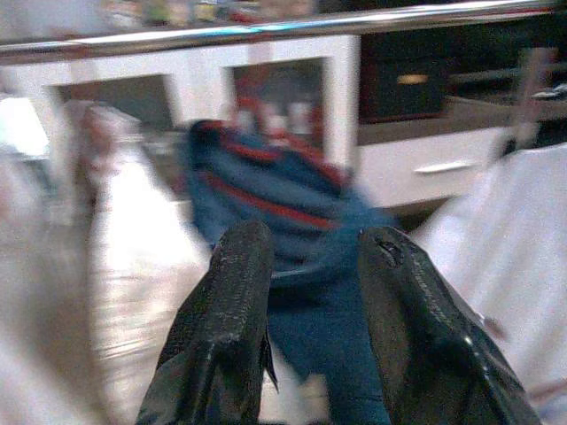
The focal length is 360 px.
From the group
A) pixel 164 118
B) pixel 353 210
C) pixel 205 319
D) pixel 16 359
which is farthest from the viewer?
pixel 164 118

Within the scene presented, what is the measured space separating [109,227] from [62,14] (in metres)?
0.952

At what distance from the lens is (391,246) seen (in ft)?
0.262

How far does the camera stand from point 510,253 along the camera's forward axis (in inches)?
14.39

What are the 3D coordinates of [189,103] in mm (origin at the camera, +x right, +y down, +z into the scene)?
(-226, -252, 822)

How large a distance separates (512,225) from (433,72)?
717 millimetres

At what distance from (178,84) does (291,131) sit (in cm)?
32.5

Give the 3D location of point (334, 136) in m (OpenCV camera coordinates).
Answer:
(0.121, -0.199, 0.938)

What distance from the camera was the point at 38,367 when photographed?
267 millimetres

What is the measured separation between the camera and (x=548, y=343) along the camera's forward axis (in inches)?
13.35

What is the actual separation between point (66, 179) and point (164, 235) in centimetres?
14.5

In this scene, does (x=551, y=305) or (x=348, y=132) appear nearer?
(x=551, y=305)

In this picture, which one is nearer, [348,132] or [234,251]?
[234,251]

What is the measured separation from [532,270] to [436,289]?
357mm

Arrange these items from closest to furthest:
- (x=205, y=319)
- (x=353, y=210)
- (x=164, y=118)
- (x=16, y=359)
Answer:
(x=205, y=319) < (x=16, y=359) < (x=353, y=210) < (x=164, y=118)

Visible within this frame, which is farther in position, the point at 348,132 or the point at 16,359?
the point at 348,132

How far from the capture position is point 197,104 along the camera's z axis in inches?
32.58

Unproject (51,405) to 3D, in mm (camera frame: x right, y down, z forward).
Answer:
(-179, 146, 272)

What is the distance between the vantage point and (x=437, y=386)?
62 millimetres

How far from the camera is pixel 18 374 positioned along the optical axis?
25.2cm

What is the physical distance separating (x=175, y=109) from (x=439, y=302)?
2.791 ft

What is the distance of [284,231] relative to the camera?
0.424 m

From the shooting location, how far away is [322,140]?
97.1 centimetres
